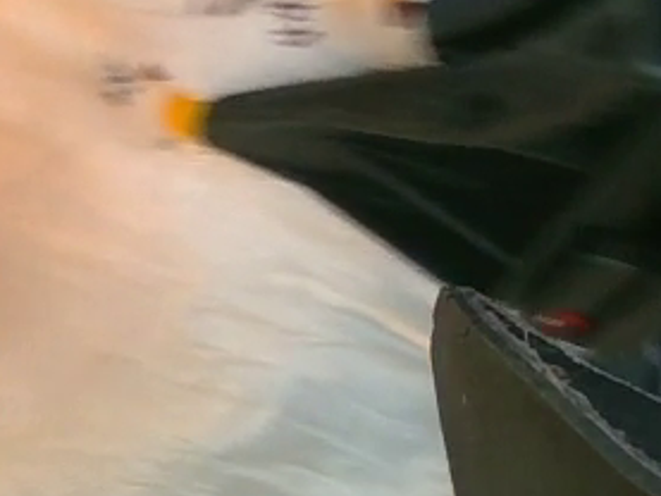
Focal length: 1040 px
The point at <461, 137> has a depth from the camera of 19.6 cm.
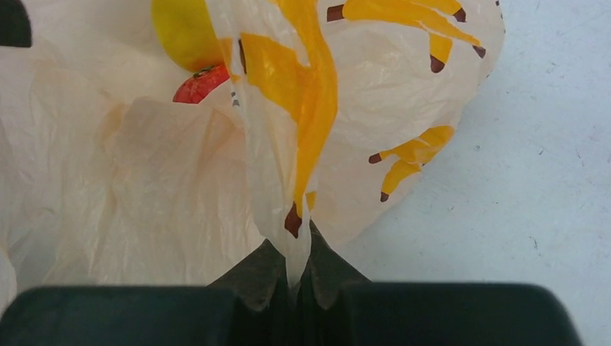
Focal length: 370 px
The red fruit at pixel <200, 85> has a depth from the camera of 21.2 cm.
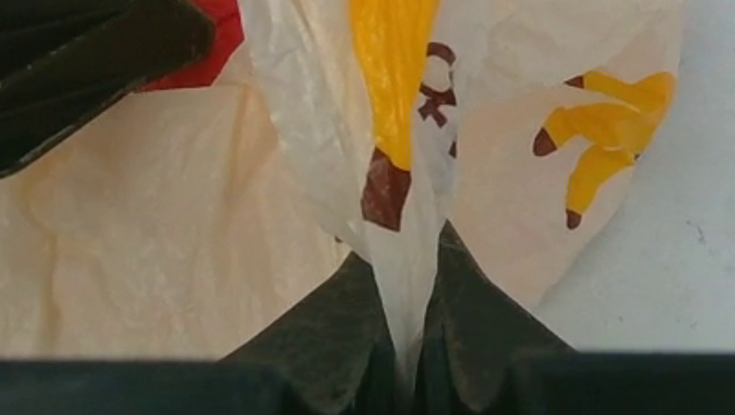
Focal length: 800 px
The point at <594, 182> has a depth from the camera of 24.2 cm.
